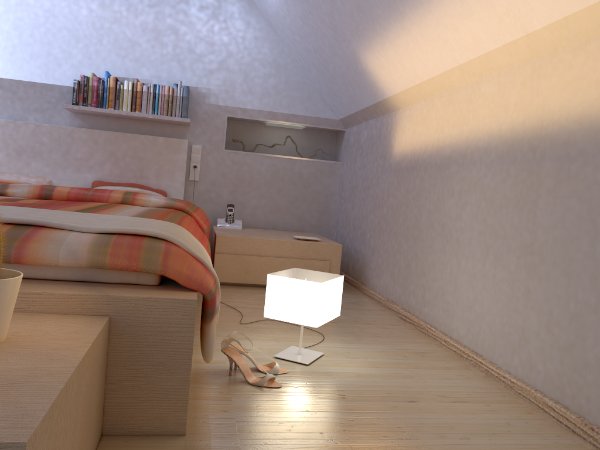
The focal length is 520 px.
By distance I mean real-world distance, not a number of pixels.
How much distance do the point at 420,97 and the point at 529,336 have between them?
5.12 feet

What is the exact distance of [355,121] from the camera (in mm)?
4119

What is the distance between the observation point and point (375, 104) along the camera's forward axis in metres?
3.55

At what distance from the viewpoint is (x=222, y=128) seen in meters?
4.27

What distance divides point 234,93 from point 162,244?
303cm

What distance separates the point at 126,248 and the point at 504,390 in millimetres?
1430

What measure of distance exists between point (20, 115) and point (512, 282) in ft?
12.2

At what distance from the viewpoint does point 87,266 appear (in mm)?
1357

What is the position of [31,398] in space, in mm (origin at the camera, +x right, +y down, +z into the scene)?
(-405, 263, 785)

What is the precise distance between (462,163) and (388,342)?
0.91m

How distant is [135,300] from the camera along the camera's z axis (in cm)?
130

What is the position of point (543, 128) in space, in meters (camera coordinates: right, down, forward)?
(0.88, -0.35, 1.88)

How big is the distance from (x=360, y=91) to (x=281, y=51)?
3.37 feet

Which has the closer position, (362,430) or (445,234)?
(362,430)

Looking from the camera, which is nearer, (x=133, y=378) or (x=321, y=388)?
(x=133, y=378)

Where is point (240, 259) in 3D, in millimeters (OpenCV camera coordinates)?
(-392, 226, 3427)

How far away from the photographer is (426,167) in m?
2.83

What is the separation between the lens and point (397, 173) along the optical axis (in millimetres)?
3227

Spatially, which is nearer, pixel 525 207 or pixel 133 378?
pixel 133 378

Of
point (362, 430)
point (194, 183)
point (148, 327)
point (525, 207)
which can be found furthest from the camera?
point (194, 183)

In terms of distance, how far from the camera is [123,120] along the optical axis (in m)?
4.12

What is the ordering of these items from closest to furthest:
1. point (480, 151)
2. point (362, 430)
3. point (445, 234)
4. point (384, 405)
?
point (362, 430) < point (384, 405) < point (480, 151) < point (445, 234)

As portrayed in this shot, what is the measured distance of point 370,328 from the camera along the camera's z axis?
2.65 meters
